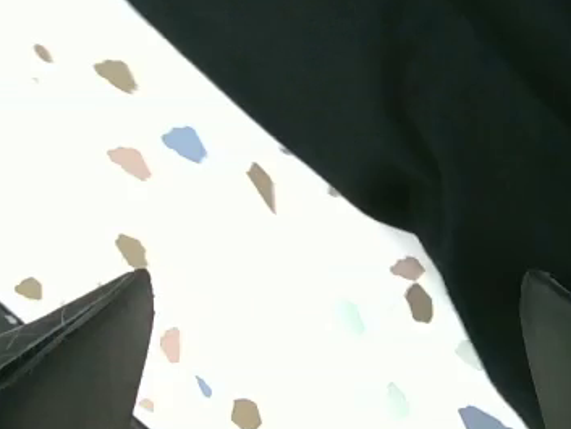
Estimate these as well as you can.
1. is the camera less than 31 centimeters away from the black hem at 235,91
Yes.
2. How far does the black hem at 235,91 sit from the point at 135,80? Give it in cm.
Around 3.9 centimeters.
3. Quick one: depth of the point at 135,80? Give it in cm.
Around 21.2 centimeters.
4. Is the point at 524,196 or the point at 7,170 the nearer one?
The point at 524,196.
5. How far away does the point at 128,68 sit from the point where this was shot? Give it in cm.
Around 21.1 centimeters.
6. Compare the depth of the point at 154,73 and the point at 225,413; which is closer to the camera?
The point at 154,73.
